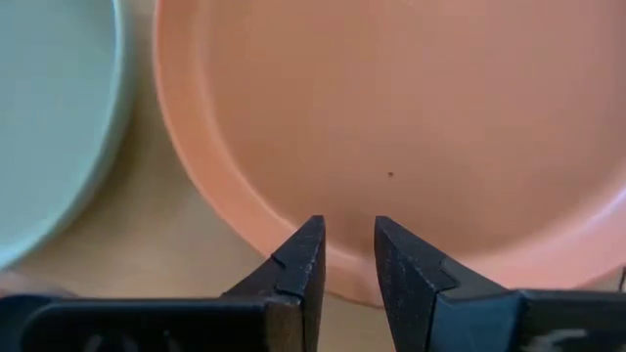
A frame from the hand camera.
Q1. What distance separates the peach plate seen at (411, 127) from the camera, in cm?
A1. Roughly 12.9 centimetres.

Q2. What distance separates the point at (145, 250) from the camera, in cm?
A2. Roughly 15.5 centimetres.

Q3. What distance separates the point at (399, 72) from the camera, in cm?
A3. Roughly 12.7 centimetres.

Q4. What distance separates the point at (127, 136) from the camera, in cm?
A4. Roughly 15.8 centimetres.

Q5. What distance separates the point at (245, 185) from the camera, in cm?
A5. Roughly 13.5 centimetres.

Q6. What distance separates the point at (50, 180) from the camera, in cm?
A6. Roughly 16.5 centimetres.

